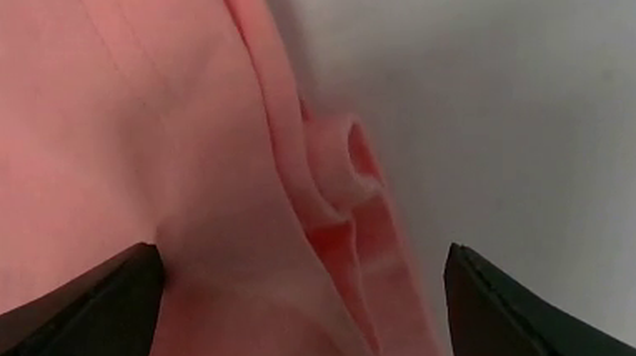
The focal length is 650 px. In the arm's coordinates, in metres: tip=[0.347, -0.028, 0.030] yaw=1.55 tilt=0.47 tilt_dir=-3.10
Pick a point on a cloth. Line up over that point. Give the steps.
Cloth: pixel (330, 172)
Where the gripper would land: (302, 262)
Gap right in the picture ≈ 0.007 m
Gap up in the picture ≈ 0.022 m
Picture right, in the arm's axes = (cos(yaw), sin(yaw)) = (cos(1.55), sin(1.55)) = (0.021, 1.000)
Picture up, in the arm's axes = (-sin(yaw), cos(yaw)) = (-1.000, 0.021)
Move = gap right × picture right + gap up × picture up = 0.007 × (0.021, 1.000) + 0.022 × (-1.000, 0.021) = (-0.022, 0.007) m
Goal = tip + move = (0.347, -0.028) + (-0.022, 0.007) = (0.325, -0.021) m
Distance to move = √((-0.022)² + 0.007²) = 0.023 m
Lined up to begin with (within 0.02 m)? 0.023 ≥ 0.02, so no
